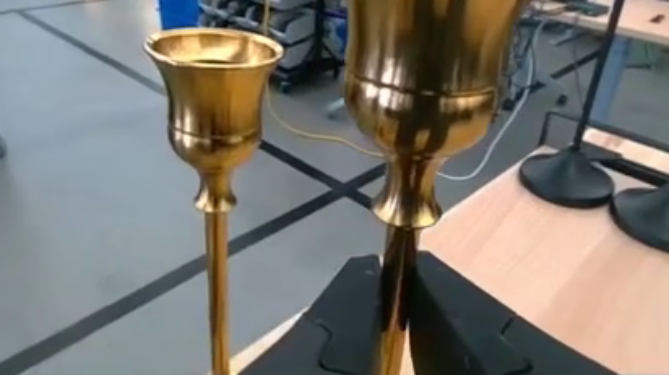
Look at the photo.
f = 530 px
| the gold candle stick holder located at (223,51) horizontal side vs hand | left |
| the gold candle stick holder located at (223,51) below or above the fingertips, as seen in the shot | above |
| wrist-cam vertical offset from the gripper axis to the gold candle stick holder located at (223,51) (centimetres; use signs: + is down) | -4.3 |
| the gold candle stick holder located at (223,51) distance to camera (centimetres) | 12.4 |
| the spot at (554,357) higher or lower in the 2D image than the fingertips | lower |
